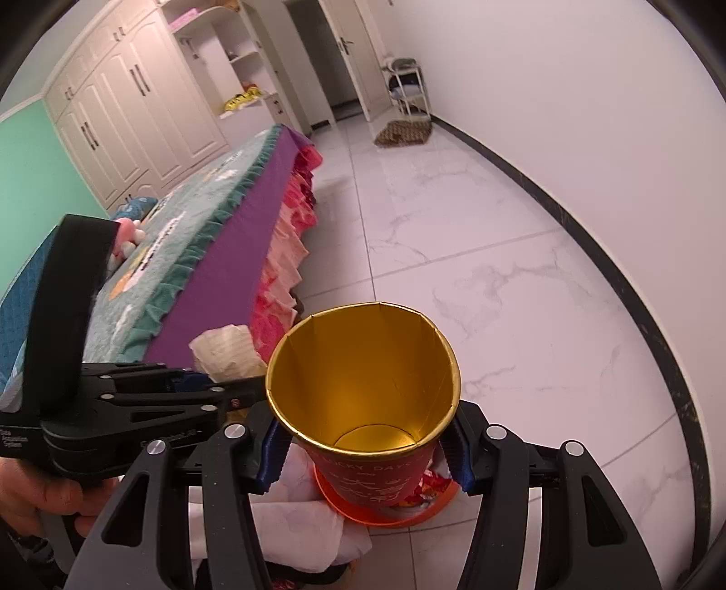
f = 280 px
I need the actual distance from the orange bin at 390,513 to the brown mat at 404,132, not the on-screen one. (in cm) 217.1
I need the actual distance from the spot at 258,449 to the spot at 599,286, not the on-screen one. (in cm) 100.0
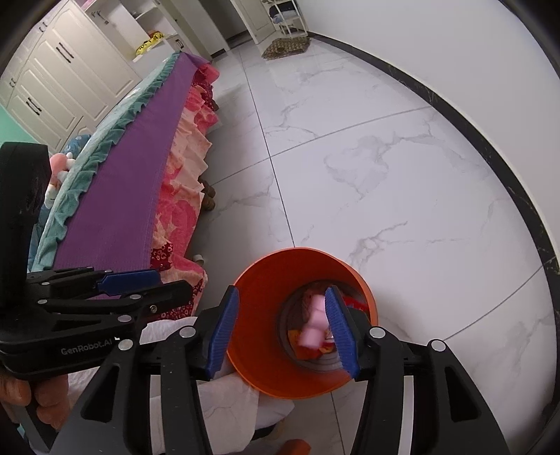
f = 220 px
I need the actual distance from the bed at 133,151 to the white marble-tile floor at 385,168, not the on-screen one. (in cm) 72.5
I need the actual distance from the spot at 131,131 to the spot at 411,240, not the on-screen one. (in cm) 77.7
